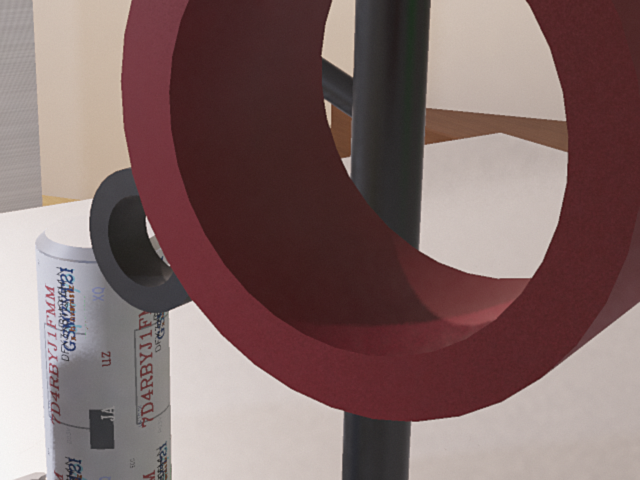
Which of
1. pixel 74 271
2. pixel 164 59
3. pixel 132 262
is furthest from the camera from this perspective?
pixel 74 271

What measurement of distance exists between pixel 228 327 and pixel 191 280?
0.037 ft

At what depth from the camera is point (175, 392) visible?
0.695m

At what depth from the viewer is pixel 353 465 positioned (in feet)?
1.294

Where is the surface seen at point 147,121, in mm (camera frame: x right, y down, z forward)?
(-31, -21, 234)

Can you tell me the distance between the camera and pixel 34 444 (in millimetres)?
635

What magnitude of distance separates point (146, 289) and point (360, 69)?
127mm

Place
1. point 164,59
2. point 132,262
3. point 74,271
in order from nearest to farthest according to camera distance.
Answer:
point 164,59
point 132,262
point 74,271

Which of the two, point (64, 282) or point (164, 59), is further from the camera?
point (64, 282)

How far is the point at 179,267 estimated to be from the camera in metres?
0.238

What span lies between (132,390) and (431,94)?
8.846ft

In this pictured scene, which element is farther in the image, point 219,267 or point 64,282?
point 64,282

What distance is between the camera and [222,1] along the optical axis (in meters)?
0.230

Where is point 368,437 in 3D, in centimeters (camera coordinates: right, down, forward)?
(1.5, 5.9, 38.9)

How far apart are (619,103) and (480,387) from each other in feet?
0.171

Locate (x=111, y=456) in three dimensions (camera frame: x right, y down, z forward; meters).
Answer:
(-0.085, 0.088, 0.528)

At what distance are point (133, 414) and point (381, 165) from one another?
0.686 feet

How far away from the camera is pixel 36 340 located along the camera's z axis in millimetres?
758

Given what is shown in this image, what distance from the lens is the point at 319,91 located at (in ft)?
0.880

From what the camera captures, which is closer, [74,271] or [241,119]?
[241,119]

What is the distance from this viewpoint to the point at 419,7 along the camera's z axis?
0.351m

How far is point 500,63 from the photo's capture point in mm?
3083

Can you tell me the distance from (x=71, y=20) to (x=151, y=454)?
304.3cm
